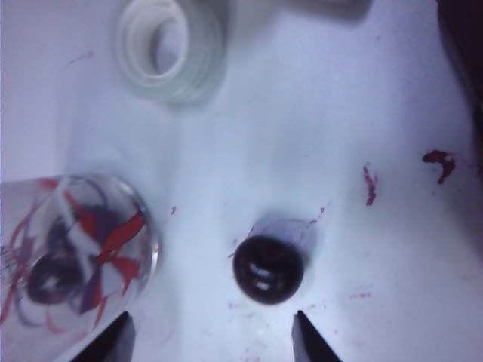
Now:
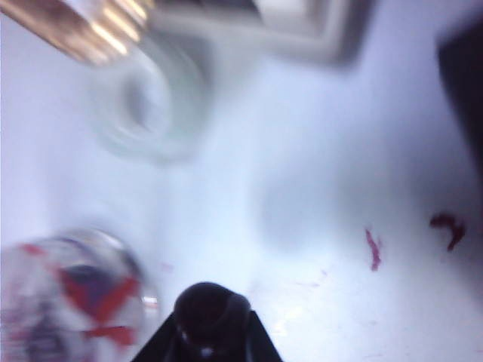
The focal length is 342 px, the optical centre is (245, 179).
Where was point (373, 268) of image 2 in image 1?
[368, 202]
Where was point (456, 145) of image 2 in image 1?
[449, 84]
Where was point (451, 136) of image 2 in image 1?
[445, 75]
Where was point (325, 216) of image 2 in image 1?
[327, 156]
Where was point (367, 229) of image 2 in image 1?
[364, 166]
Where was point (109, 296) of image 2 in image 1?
[119, 229]
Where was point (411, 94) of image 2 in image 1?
[410, 37]
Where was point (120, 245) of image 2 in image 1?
[130, 190]
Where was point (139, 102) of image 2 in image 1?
[157, 50]
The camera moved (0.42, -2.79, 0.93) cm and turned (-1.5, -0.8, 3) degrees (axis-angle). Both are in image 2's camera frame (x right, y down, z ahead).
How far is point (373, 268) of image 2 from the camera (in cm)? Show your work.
Same point in image 1: (368, 202)
Lens distortion: small
With the camera's turn undone = (368, 202) rotated by (1.5, 0.8, -3) degrees = (374, 187)
Parallax in y = 187 - 268 = -81 px
Pixels from centre = 187 - 179 = 8 px
Depth = (focal length × move down - pixels from centre × move ahead) / parallax = (342 × (-2.79) - 8 × 0.93) / (-81) = (-954.18 - 7.44) / (-81) = -961.62 / (-81) = 11.9 cm
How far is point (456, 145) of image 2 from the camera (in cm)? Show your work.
Same point in image 1: (449, 84)
Lens distortion: small
With the camera's turn undone = (449, 84) rotated by (1.5, 0.8, -3) degrees = (452, 63)
Parallax in y = 63 - 145 = -82 px
Pixels from centre = 63 - 179 = -116 px
Depth = (focal length × move down - pixels from centre × move ahead) / parallax = (342 × (-2.79) - (-116) × 0.93) / (-82) = (-954.18 - (-107.88)) / (-82) = -846.3 / (-82) = 10.3 cm
